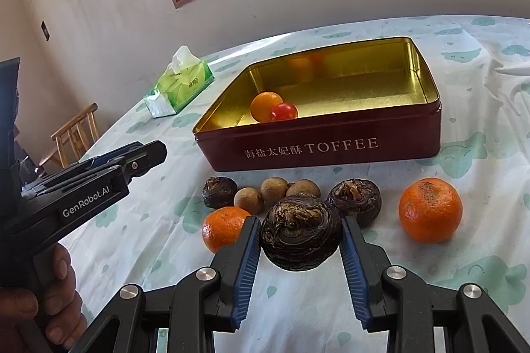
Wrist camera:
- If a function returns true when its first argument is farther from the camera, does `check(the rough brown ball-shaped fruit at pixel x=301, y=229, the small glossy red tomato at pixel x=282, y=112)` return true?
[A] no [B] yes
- [A] no
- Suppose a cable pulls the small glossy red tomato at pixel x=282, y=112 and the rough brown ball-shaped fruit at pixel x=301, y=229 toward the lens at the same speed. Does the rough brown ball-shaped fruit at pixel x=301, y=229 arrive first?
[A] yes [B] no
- [A] yes
